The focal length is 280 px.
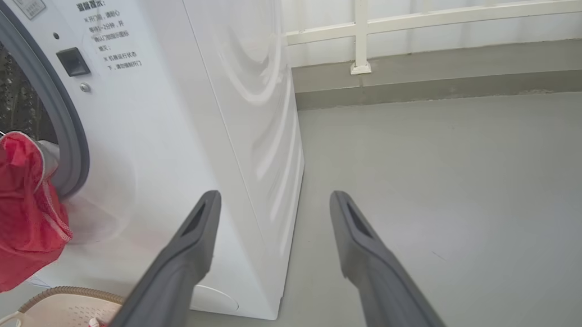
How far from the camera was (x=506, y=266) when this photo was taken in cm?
51.5

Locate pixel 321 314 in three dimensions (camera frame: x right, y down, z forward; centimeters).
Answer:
(5.3, 27.2, 48.7)

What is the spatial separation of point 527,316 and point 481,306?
64mm

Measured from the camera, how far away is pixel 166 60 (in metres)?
0.19

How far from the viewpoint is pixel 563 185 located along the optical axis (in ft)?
2.11

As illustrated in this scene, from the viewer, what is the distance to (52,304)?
42.1 cm

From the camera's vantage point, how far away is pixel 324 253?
1.923 ft

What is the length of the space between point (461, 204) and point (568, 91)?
67.0 centimetres

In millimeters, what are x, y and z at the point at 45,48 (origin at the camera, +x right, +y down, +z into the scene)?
(-206, -98, 213)

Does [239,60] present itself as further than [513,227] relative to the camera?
No

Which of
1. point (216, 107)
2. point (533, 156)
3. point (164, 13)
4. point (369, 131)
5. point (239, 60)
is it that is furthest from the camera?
point (369, 131)

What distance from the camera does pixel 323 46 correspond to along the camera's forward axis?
117.4 centimetres

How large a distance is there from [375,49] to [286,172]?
0.87m

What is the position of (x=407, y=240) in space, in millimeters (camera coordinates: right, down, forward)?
(241, 162, 587)

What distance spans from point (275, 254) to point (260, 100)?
0.825 feet

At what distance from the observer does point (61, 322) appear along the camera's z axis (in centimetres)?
43.3

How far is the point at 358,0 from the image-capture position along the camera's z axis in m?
0.97

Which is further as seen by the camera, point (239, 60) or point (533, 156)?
point (533, 156)

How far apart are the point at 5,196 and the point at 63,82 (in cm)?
15.6

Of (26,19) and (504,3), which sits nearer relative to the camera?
(26,19)

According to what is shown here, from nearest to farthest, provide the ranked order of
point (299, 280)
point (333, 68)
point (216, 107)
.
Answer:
point (216, 107) → point (299, 280) → point (333, 68)

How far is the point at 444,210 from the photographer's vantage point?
634mm

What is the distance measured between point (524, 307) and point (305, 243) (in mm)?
388
